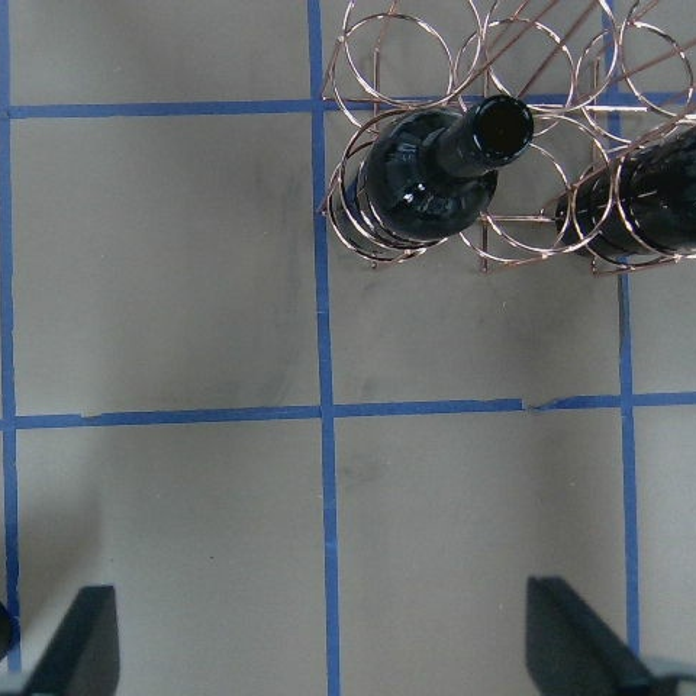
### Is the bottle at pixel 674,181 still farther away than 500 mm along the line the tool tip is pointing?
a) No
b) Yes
a) No

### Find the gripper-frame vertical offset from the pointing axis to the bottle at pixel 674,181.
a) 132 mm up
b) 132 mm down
a) 132 mm up

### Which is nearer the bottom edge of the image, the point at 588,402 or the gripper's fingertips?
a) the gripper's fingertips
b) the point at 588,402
a) the gripper's fingertips

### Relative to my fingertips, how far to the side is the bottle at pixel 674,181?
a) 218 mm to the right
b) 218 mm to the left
a) 218 mm to the right

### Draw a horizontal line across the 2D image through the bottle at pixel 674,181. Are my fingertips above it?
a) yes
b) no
b) no

